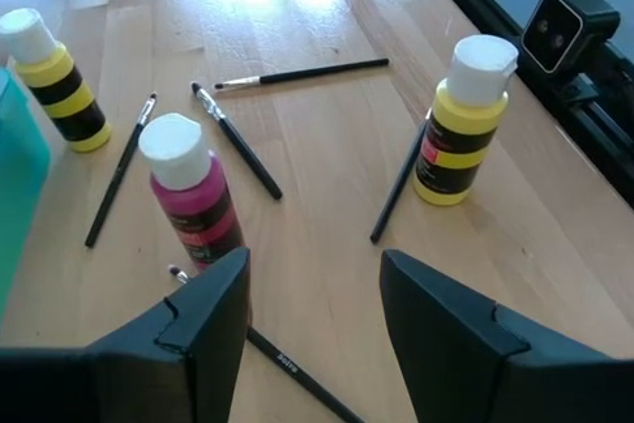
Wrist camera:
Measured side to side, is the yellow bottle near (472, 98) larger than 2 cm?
yes
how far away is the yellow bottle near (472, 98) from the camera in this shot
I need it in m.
0.195 m
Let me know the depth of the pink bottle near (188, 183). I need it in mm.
183 mm
